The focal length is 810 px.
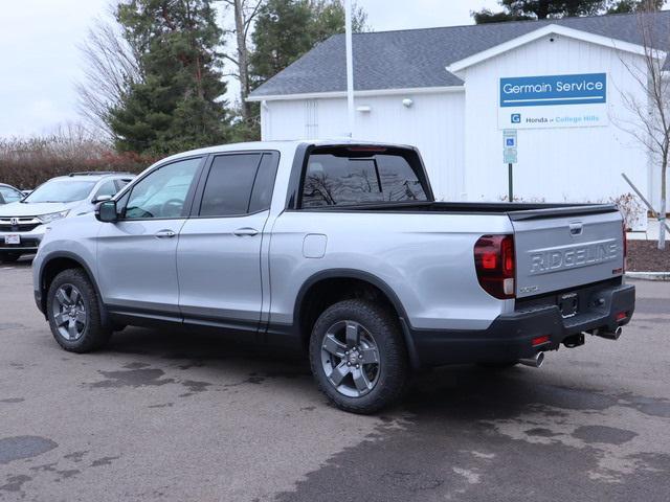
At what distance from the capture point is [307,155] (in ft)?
19.7

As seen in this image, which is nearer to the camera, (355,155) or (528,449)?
(528,449)

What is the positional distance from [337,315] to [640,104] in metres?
15.5

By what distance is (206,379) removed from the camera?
257 inches

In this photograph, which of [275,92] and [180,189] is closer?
[180,189]

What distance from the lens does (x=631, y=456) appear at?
4637mm

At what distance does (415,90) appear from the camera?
22547 mm

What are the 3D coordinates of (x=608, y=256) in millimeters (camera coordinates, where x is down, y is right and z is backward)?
(41, 1940, -5746)

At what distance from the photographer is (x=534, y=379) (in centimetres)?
644

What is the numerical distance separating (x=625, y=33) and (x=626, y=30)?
38cm

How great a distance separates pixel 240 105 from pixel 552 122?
2734 centimetres

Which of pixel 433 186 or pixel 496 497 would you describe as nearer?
pixel 496 497

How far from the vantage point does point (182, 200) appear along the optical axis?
661 centimetres

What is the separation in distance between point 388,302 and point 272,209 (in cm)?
116

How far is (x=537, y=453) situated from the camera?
15.5ft

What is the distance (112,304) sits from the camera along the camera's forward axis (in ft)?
23.0

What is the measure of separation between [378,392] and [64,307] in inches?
141

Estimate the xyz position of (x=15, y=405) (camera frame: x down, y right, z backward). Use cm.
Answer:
(110, -228, -579)

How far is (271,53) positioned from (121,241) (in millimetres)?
35832

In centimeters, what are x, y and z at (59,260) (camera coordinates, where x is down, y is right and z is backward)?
(9, -258, -757)

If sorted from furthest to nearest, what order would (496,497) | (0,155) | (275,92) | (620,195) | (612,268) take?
1. (0,155)
2. (275,92)
3. (620,195)
4. (612,268)
5. (496,497)

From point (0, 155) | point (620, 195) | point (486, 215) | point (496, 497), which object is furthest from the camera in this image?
point (0, 155)

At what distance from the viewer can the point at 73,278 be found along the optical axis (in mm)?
7336
